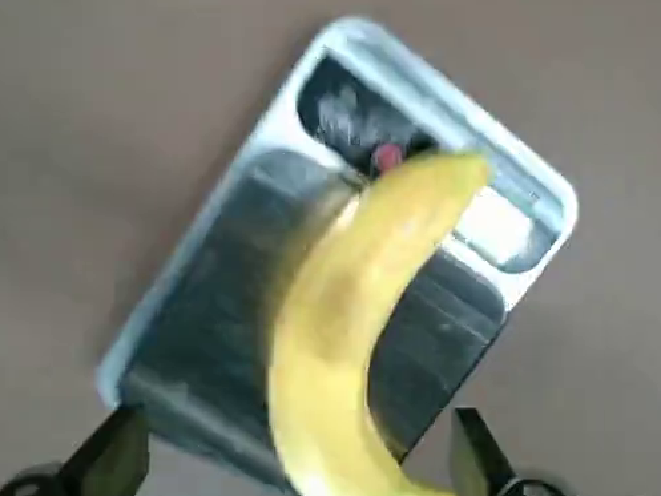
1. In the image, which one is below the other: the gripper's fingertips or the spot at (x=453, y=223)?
the gripper's fingertips
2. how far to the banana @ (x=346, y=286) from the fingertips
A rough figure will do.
2 inches
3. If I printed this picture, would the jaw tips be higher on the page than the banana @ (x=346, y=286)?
no
